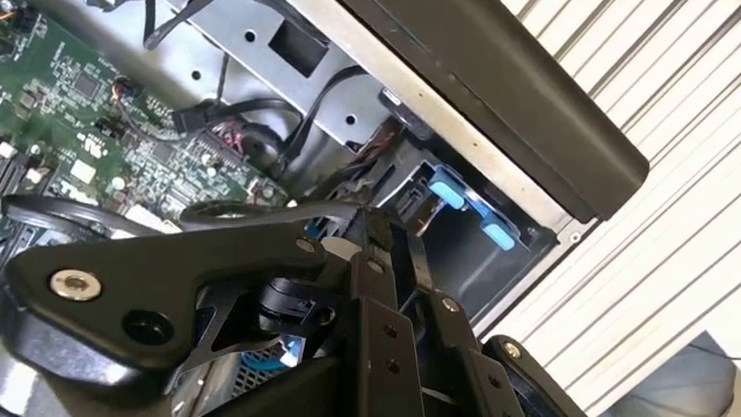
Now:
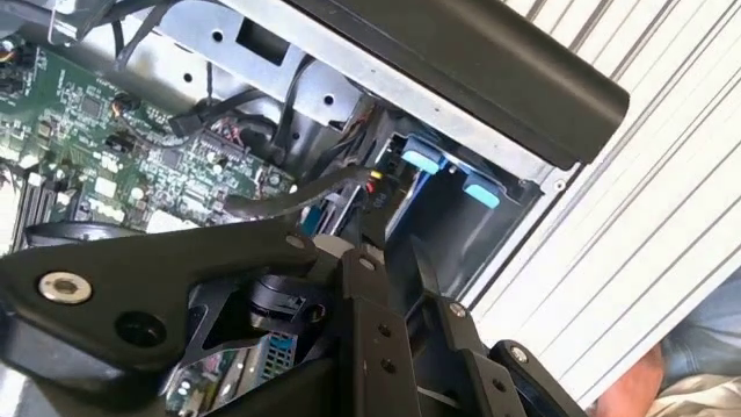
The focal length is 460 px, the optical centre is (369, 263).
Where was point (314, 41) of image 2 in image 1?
[369, 55]
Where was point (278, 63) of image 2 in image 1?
[306, 75]
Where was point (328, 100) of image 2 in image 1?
[350, 120]
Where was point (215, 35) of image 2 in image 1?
[247, 35]
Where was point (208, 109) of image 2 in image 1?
[214, 110]
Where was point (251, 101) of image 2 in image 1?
[256, 110]
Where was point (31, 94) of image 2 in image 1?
[21, 60]
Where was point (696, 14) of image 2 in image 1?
[680, 106]
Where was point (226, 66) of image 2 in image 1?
[253, 68]
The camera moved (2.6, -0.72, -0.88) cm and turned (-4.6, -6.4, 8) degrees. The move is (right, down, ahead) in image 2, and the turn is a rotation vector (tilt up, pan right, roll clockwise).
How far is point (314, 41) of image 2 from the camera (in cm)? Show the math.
In image 1: (369, 55)
Lens distortion: small
Corrected for the turn = (369, 55) rotated by (4.6, 6.4, -8) degrees = (389, 7)
Parallax in x = 389 - 314 = 75 px
Pixels from centre = 389 - 369 = 20 px
Depth = (focal length × move right - pixels from centre × move ahead) / parallax = (460 × 2.6 - 20 × (-0.88)) / 75 = (1196 - (-17.6)) / 75 = 1213.6 / 75 = 16.2 cm
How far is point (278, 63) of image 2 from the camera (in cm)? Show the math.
In image 1: (306, 75)
Lens distortion: small
Corrected for the turn = (306, 75) rotated by (4.6, 6.4, -8) degrees = (328, 41)
Parallax in x = 328 - 278 = 50 px
Pixels from centre = 328 - 369 = -41 px
Depth = (focal length × move right - pixels from centre × move ahead) / parallax = (460 × 2.6 - (-41) × (-0.88)) / 50 = (1196 - 36.08) / 50 = 1159.92 / 50 = 23.2 cm
